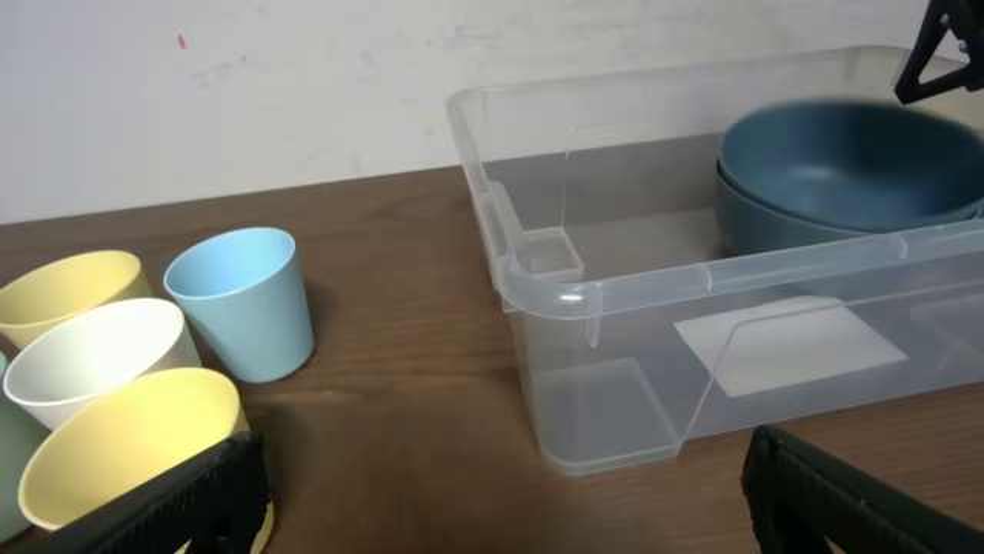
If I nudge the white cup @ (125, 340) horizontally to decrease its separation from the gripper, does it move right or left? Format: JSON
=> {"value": "right"}
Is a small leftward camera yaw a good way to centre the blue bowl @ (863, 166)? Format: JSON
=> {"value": "no"}
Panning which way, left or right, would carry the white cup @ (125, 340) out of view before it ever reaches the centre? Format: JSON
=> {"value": "right"}
